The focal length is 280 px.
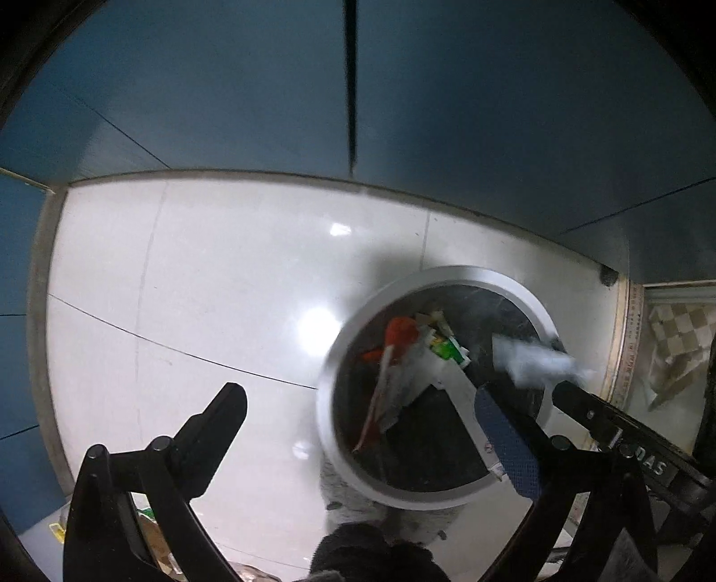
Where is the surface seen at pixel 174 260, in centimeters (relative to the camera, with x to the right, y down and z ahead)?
(-35.9, -8.8, 44.8)

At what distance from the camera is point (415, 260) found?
46.3cm

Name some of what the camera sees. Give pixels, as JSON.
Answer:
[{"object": "dark glove", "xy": [367, 555]}, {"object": "checkered cloth", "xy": [676, 331]}]

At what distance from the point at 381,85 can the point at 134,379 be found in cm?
68.1

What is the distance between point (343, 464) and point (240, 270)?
1.211 ft

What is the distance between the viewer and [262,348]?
1.495 ft

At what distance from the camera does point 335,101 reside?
0.617ft

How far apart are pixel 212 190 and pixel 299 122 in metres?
0.311

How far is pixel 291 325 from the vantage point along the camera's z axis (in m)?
0.457

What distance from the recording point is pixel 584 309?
48.7cm

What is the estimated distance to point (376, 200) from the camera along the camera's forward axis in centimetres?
45.6

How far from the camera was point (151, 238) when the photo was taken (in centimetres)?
44.5

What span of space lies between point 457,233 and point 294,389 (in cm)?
40.5

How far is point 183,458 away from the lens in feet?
0.197

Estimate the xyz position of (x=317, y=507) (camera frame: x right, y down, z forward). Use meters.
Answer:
(-0.083, 0.423, 0.459)

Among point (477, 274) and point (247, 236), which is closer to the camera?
point (477, 274)

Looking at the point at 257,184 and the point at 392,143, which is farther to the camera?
the point at 257,184
